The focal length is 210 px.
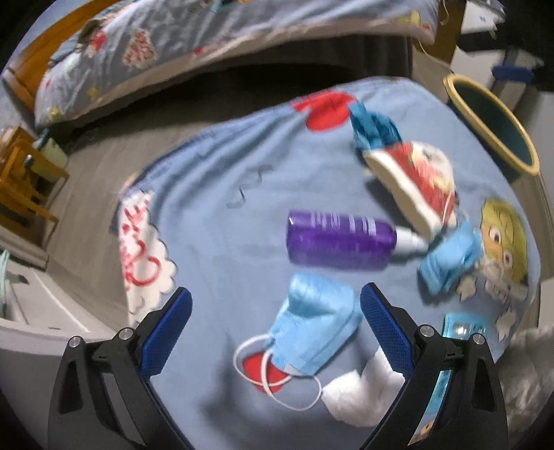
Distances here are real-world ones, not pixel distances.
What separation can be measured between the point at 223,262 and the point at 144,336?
120 millimetres

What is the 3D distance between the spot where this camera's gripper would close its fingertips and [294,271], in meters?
0.046

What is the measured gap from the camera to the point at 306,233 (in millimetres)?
158

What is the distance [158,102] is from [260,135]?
2.765 feet

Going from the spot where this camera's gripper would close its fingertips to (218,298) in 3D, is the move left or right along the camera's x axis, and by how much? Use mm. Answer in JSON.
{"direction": "left", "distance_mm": 50}

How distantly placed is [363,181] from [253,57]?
0.510 m

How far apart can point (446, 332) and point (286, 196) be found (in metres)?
0.202

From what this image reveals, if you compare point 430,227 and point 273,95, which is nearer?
point 430,227

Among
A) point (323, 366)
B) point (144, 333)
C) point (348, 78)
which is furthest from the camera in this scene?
point (348, 78)

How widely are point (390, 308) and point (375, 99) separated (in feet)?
0.919

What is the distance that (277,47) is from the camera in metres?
0.403

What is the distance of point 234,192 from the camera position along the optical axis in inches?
8.18

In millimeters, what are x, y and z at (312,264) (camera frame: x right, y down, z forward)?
(30, 30, 175)

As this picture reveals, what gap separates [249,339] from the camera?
15.4cm

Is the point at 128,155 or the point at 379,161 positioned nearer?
the point at 379,161

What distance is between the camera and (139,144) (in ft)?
2.046

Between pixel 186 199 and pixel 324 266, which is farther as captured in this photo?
pixel 186 199

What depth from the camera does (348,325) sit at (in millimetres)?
130

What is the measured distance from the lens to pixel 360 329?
0.489 ft

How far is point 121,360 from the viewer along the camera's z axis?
0.046m

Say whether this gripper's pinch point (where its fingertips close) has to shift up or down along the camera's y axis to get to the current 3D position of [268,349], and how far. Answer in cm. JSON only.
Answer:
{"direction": "down", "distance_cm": 5.9}

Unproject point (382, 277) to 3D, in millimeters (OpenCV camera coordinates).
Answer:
(90, 41, 163)

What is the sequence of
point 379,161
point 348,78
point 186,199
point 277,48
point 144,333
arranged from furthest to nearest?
point 348,78 → point 277,48 → point 186,199 → point 379,161 → point 144,333

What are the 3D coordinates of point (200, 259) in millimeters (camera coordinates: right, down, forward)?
(-70, 28, 184)

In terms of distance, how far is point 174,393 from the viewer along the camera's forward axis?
0.137 meters

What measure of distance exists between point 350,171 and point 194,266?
177 mm

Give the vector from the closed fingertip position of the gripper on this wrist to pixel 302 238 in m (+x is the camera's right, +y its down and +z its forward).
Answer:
(0.019, -0.027, 0.029)
